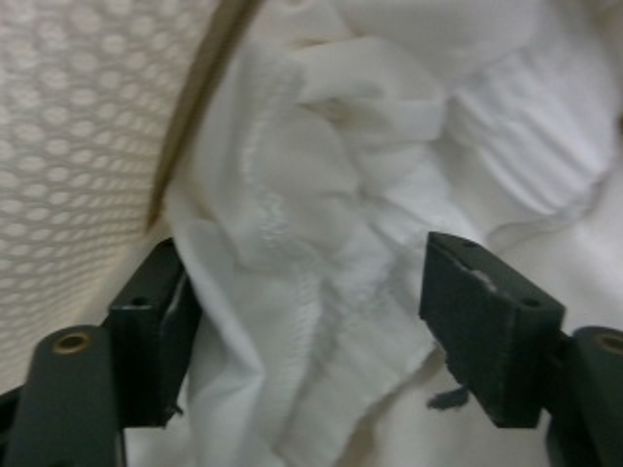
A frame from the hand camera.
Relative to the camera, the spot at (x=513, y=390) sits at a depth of 3 in.
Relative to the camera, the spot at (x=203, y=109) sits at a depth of 4 in.
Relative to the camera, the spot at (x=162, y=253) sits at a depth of 4 in.
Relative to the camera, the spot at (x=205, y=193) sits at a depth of 3 in.
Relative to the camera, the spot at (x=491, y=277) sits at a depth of 3 in.
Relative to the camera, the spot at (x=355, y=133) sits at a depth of 4 in.
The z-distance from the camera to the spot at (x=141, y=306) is 3 in.
